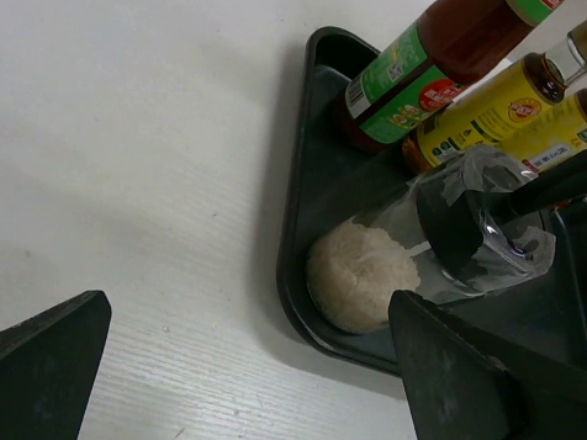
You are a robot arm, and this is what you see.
What's the approach-axis offset to the white-filled jar near column 370, row 272 from the fingertips? Use centimeters. Number only.
6.3
The white-filled jar near column 370, row 272 is on the left or the right of the end effector?
right
Which way is the green-labelled red bottle near column 456, row 38 from the fingertips, left or right, and how far? Use centimeters.
right: 11.2
Is the green-labelled red bottle near column 456, row 38 beyond where the jaws end up after a 10 cm advance along their pointing direction?
yes
